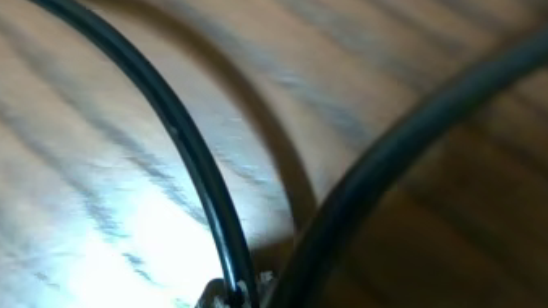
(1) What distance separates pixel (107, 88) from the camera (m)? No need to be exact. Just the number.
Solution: 0.10
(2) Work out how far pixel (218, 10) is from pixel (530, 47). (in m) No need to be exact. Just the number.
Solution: 0.05
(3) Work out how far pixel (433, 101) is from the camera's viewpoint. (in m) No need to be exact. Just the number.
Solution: 0.09
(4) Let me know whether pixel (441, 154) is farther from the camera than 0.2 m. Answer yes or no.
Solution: No.
